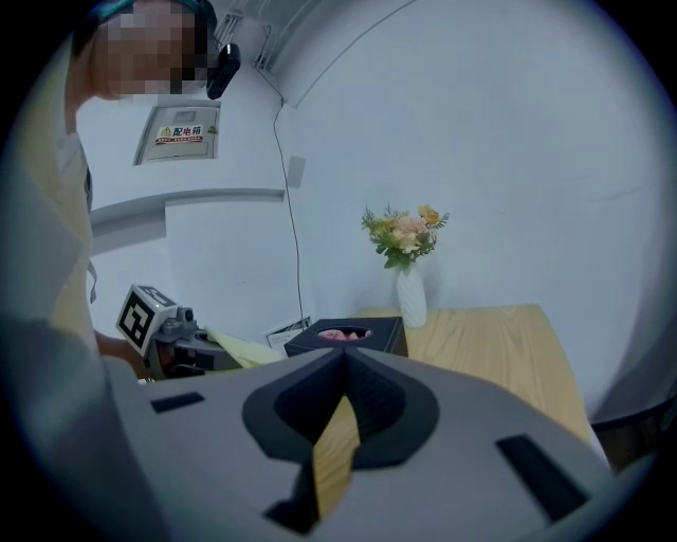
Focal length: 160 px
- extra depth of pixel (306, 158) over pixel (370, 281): 14.1 cm
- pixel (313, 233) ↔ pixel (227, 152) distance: 70.1 cm
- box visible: Y
